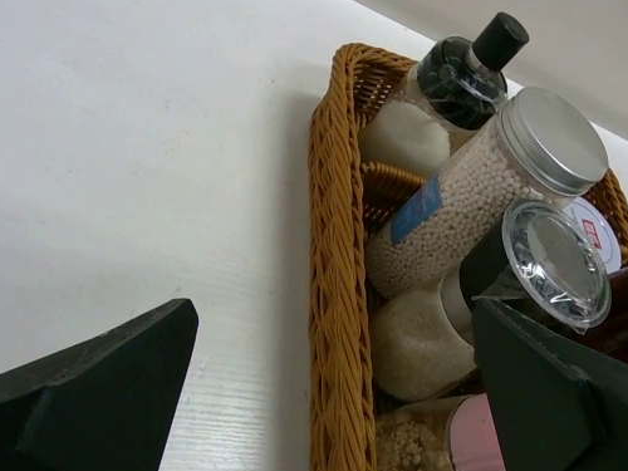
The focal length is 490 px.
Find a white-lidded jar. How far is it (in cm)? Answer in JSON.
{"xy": [539, 151], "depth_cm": 21.5}
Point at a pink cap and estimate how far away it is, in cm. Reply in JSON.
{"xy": [477, 461], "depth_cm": 19.3}
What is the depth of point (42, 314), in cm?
23.4
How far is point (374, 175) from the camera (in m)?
0.307
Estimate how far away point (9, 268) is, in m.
0.237
